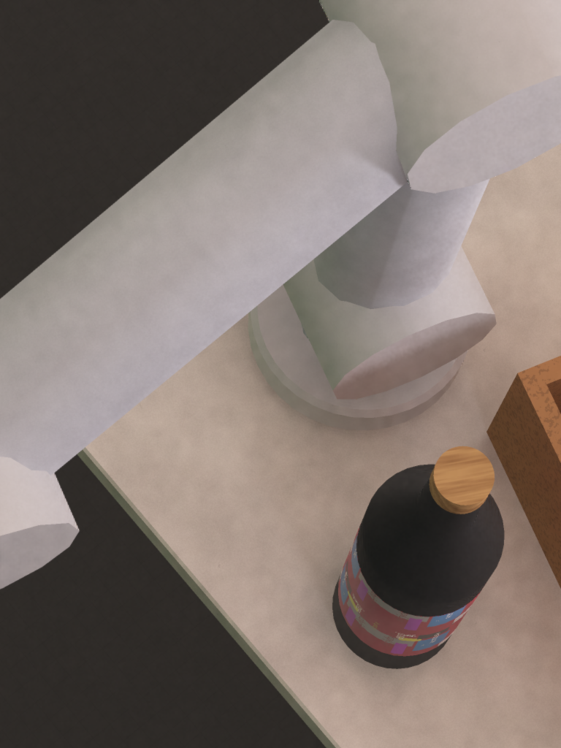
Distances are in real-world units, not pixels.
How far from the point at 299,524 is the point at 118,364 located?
383 millimetres

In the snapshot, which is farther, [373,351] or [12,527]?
[373,351]

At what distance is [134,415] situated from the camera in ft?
4.893

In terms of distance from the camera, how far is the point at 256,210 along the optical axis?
1.098 metres

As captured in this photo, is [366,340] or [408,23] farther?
[366,340]

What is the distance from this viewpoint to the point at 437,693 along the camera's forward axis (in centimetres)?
145.1

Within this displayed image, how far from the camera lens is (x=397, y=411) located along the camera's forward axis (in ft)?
4.823

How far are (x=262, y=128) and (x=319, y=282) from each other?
294 millimetres

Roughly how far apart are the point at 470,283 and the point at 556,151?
0.207m

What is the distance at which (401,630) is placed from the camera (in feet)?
4.430

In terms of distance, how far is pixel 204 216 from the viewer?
3.611 feet

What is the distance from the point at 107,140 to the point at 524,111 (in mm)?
1510

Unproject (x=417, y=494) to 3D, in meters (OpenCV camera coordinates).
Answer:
(0.071, 0.062, 1.243)

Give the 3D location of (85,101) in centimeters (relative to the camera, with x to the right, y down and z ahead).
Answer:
(-20.8, -29.0, 257.2)

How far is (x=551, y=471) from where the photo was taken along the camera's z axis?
1398 mm

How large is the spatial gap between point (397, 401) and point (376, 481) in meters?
0.055

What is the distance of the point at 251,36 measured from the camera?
2608 mm

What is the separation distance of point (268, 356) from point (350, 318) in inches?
4.46

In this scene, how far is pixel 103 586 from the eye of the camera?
7.915ft

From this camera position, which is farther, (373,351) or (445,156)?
(373,351)

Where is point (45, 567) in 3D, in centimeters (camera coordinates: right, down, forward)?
(-23.5, 19.4, 241.4)
